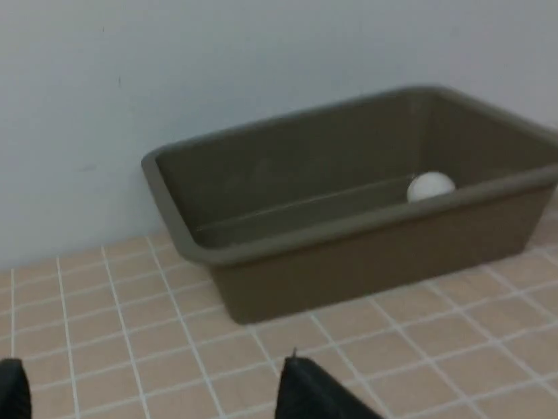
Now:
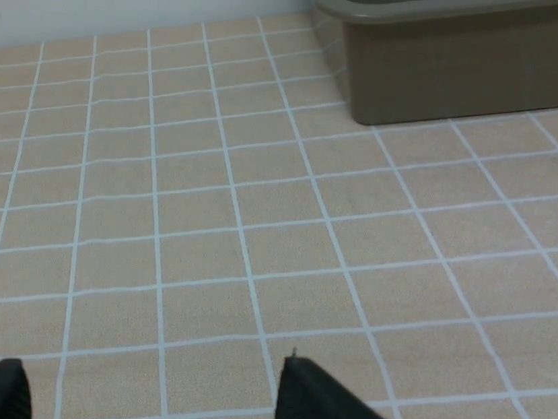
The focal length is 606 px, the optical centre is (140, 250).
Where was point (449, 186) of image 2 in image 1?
hidden
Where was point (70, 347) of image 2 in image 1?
out of view
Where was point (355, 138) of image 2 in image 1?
[236, 337]
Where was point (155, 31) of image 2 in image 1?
[63, 257]
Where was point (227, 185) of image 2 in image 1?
[138, 396]
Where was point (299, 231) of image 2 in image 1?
out of view
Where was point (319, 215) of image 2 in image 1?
[217, 414]
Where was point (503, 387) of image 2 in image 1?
out of view
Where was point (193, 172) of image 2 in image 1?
[108, 389]
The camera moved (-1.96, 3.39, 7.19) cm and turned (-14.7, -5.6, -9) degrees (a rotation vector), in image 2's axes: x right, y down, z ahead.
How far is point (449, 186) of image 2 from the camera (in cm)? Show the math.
Match in image 1: hidden, so can't triangulate
Depth by eye: about 34.5 cm
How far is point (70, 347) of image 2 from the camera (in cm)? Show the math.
Match in image 1: out of view, so can't triangulate
Depth by eye: about 29.3 cm
